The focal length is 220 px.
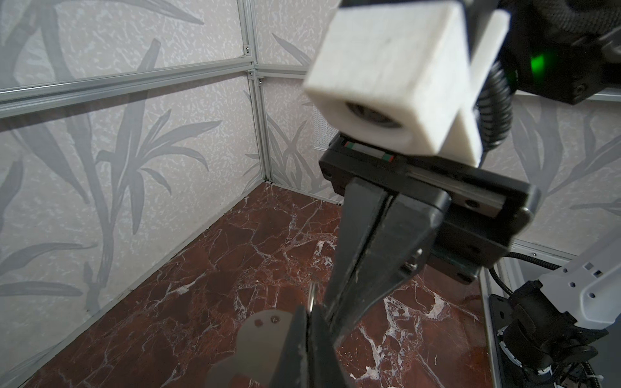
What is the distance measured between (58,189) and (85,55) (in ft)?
0.74

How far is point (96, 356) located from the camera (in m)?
0.40

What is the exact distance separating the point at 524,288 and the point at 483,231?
36.5cm

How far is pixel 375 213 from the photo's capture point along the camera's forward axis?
107 mm

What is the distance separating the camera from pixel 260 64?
0.69m

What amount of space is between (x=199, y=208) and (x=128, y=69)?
359mm

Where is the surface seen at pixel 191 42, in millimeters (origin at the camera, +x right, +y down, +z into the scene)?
(-290, -347, 528)

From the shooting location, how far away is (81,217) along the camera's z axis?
42.2 cm

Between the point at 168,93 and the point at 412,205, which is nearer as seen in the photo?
the point at 412,205

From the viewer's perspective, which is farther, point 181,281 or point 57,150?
point 181,281

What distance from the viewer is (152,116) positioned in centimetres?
49.3

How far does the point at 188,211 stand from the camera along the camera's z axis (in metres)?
0.63

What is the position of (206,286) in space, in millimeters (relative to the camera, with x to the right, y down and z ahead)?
(-242, 200, 505)

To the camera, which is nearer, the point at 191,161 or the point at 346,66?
the point at 346,66

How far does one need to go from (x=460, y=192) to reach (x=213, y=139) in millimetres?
679

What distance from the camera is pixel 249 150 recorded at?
2.636ft

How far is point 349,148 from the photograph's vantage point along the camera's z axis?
0.419 ft
